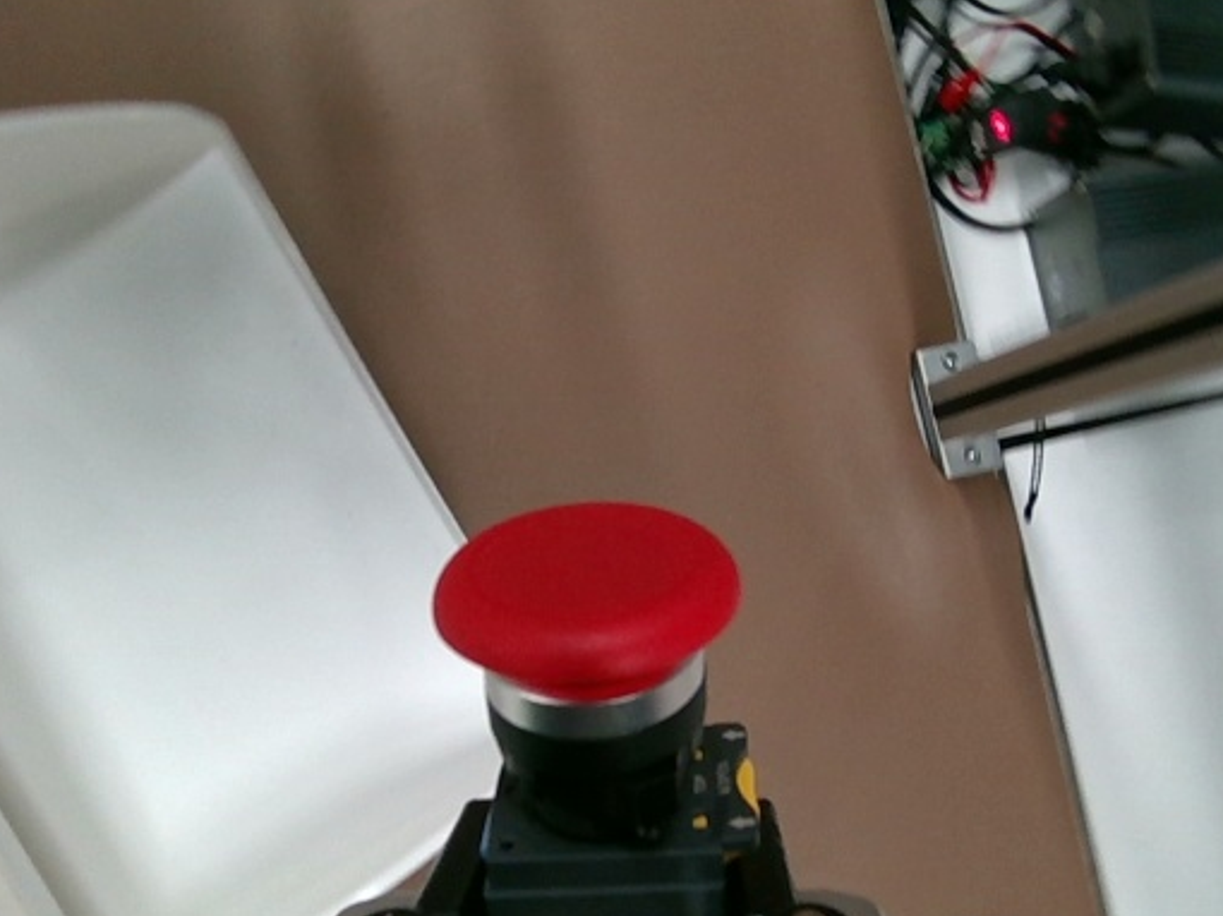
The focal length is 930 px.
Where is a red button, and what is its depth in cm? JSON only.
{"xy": [586, 600], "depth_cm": 11.3}
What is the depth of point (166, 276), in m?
0.328
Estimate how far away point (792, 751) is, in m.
0.521
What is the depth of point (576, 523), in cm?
12.9
